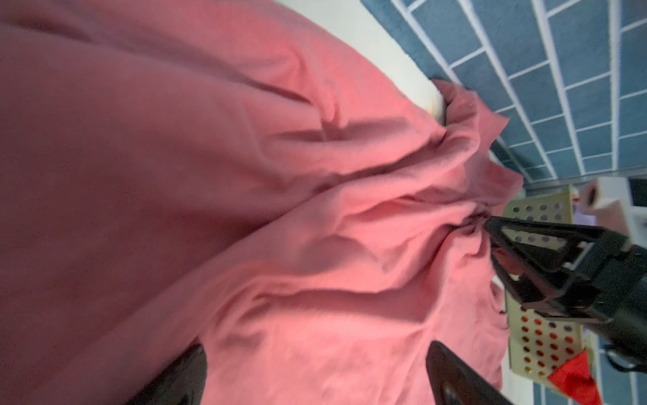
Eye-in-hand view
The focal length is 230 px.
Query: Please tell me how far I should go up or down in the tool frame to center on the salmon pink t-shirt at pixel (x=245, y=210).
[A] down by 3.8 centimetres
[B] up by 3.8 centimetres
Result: [B]
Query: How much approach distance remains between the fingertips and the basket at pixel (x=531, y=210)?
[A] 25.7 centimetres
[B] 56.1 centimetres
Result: [A]
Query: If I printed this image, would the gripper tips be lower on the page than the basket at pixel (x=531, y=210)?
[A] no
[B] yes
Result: [B]
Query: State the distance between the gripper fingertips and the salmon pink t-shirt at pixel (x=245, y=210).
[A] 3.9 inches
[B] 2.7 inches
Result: [B]
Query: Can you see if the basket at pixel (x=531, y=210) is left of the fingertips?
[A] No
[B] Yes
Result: [A]
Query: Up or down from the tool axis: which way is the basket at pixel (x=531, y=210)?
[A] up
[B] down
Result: [B]
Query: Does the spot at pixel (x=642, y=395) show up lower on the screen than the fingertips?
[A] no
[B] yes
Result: [B]
